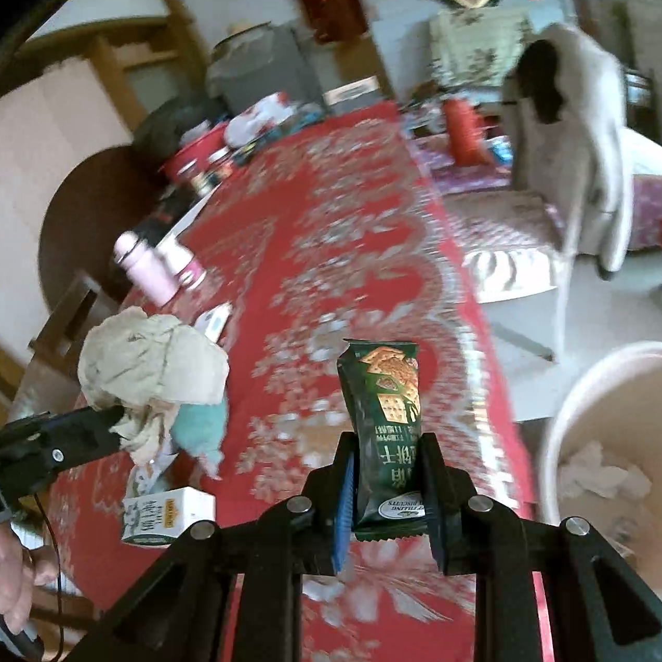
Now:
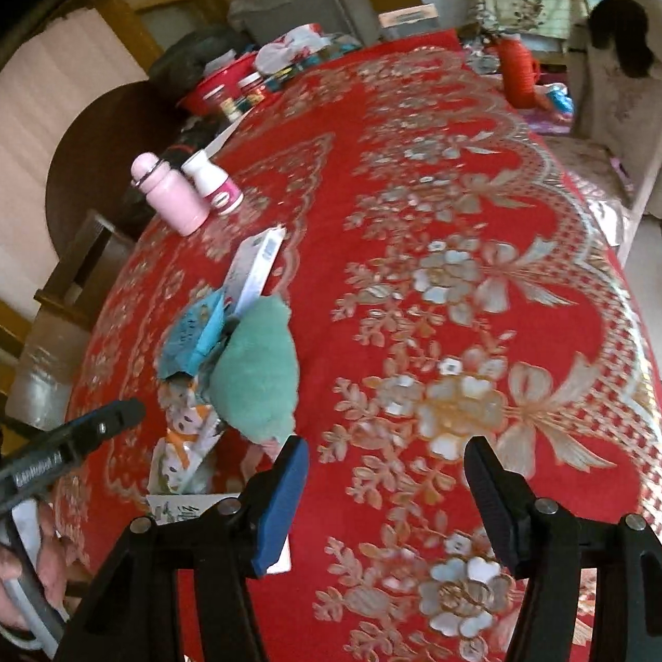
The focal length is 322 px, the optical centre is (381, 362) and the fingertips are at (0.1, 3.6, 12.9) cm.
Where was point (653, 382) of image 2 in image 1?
[488, 406]
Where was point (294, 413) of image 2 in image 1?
[223, 441]
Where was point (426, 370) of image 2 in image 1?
[305, 408]
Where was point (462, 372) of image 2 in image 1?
[328, 408]
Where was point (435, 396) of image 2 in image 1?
[309, 425]
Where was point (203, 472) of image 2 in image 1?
[163, 482]
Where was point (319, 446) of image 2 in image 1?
[237, 462]
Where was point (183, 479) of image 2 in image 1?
[148, 485]
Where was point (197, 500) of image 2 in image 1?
[157, 496]
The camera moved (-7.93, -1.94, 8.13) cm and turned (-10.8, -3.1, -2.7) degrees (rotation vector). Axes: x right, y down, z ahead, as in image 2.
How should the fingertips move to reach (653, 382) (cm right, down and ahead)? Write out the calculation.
Match in image 1: (488, 406)
Lens distortion: too large to triangulate
Depth: about 14.5 cm
Right of the camera: about 16.7 cm
Down from the camera: about 1.2 cm
Offset = (right, down, depth) - fingertips = (16.7, 1.2, 14.5) - (0.1, 3.6, 12.9) = (16.6, -2.4, 1.6) cm
If I closed now, would that point be between the fingertips? no
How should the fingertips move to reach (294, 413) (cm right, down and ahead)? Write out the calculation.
Match in image 1: (223, 441)
Lens distortion: too large to triangulate
Depth: about 21.4 cm
Right of the camera: about -6.0 cm
Down from the camera: about 3.5 cm
Offset = (right, down, depth) - fingertips = (-6.0, 3.5, 21.4) - (0.1, 3.6, 12.9) = (-6.1, -0.1, 8.5) cm
If I closed now, would that point be between the fingertips? no
